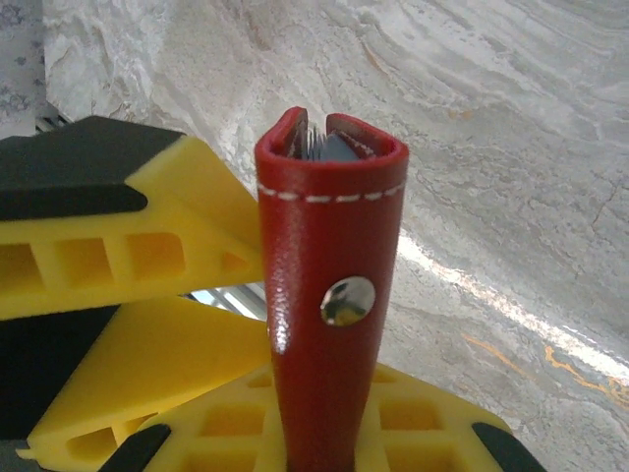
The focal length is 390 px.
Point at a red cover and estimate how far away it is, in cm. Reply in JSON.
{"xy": [330, 215], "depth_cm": 3.9}
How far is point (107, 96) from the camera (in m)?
0.425
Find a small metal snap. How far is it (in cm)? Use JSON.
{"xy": [348, 302], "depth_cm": 4.4}
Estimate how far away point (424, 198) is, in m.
0.213
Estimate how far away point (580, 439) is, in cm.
18.6
